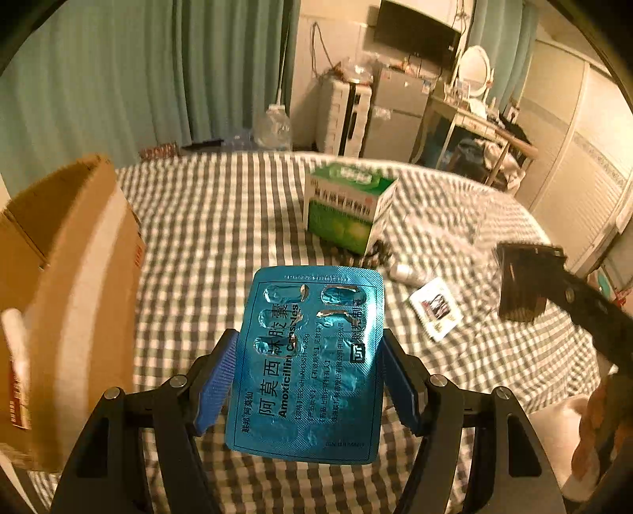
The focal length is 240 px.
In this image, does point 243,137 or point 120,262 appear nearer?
point 120,262

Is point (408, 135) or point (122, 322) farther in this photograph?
point (408, 135)

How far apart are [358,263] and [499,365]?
0.227 meters

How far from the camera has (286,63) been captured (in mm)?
1279

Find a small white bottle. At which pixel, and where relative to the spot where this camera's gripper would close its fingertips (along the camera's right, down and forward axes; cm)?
[408,273], offset (11.8, -3.2, 13.6)

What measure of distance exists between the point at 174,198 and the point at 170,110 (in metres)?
1.652

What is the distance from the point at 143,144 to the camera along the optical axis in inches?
44.53

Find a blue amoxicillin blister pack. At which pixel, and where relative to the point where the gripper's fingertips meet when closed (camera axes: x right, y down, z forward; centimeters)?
(309, 368), offset (0.1, 0.7, -3.1)

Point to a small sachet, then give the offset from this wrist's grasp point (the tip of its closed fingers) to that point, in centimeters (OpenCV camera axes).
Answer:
[435, 308], offset (15.2, 1.0, 12.6)

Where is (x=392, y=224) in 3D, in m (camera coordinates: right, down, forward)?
(0.126, -0.068, 0.338)

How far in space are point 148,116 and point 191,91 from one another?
45.6cm

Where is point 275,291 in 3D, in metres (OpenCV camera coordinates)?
(-0.016, 0.010, 0.123)

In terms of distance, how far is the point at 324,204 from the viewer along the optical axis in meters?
0.264

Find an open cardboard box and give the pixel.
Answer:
(67, 285)

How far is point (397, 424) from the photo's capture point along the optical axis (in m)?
0.178

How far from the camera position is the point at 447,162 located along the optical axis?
152.2 cm

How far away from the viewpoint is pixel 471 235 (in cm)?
34.3

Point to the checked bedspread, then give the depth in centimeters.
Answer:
(206, 222), 30.2 centimeters

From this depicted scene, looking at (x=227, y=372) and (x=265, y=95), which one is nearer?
(x=227, y=372)

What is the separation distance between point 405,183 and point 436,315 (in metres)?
0.237

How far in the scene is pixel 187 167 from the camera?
0.354 meters

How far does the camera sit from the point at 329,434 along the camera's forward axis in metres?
0.083
